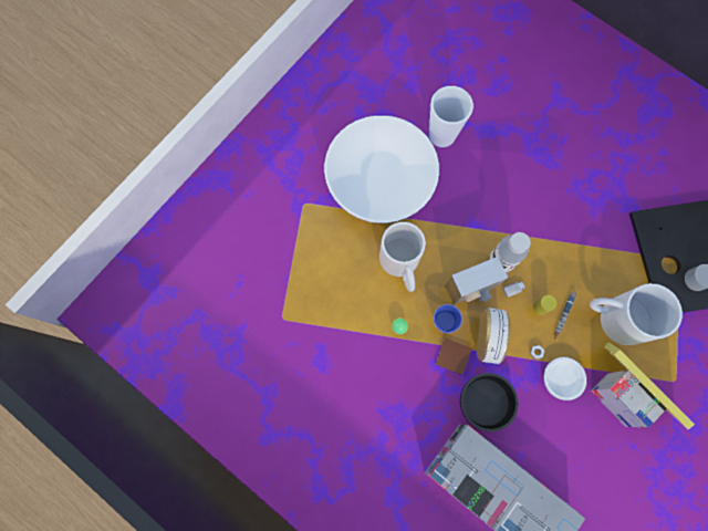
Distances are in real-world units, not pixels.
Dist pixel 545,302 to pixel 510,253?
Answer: 10.9 cm
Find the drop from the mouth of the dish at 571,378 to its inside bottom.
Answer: 1.4 cm
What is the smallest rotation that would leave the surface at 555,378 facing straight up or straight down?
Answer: 0 degrees
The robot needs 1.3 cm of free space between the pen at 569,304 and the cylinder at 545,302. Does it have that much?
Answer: yes
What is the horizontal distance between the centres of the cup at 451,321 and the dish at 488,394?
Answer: 14.4 cm
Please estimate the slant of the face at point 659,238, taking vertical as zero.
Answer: 90 degrees
